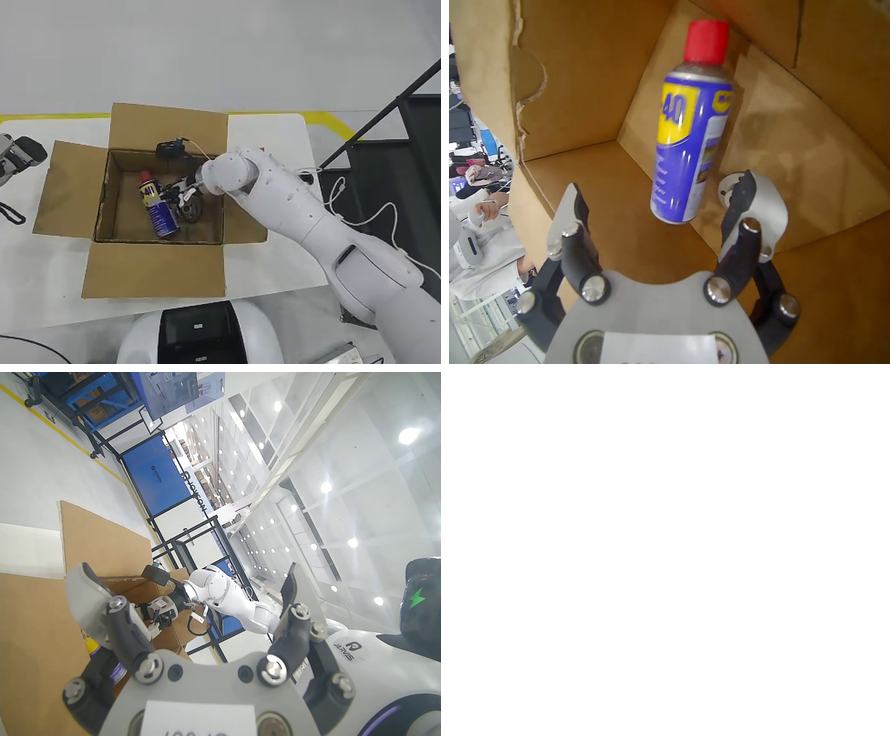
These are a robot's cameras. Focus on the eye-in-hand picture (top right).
The camera is separated from the can near (690,137) by 138 mm.
The real-world distance between the spot at pixel (520,192) and the can near (690,137) is approximately 227 mm.
The depth at the spot at pixel (538,69) is 134 mm.
Subtracting the depth of the spot at pixel (721,25) from that of the spot at pixel (567,76) gives 43 mm.
Measured from the camera, the spot at pixel (697,310) is 52 mm away.
The estimated depth of the spot at pixel (773,150) from the camera is 160 mm.
The spot at pixel (604,140) lies at roughly 277 mm from the camera.
The distance between the lens and the spot at pixel (520,192) is 206 mm.
